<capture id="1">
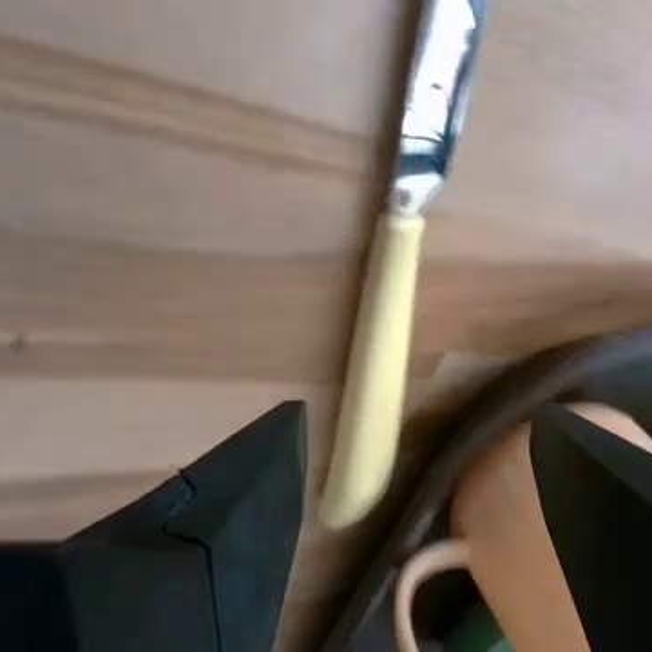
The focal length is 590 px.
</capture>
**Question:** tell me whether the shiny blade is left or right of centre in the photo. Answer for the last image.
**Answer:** right

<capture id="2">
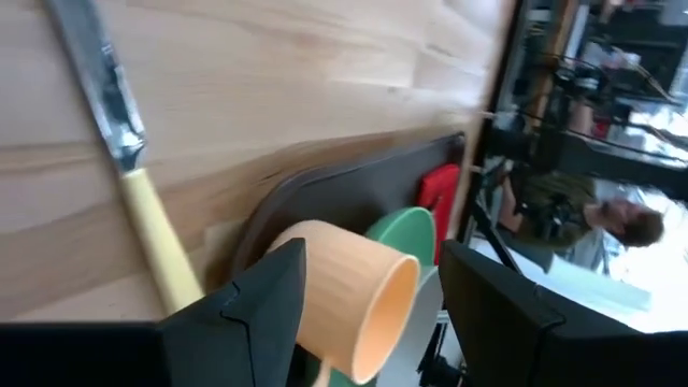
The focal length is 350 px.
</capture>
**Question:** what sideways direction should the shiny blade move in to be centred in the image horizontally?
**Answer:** right

